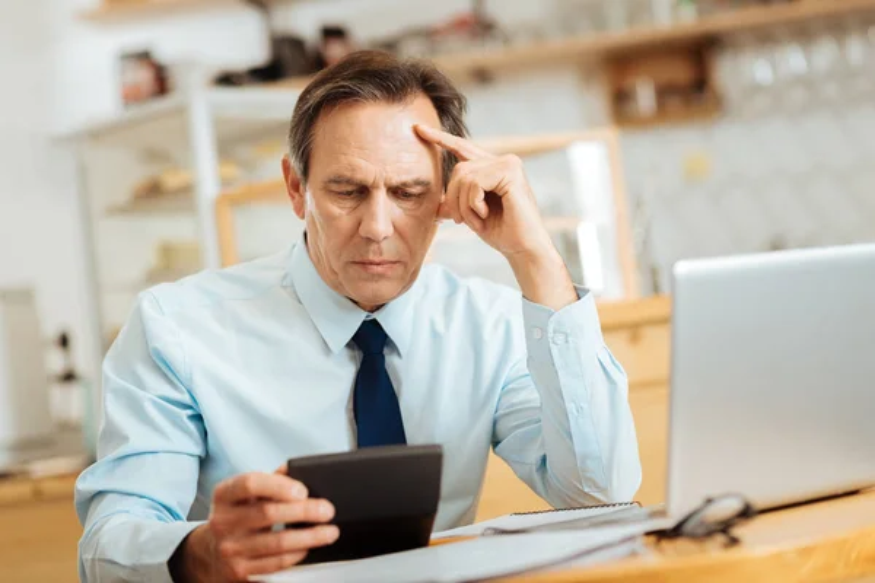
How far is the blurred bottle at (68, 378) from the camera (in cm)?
352.3
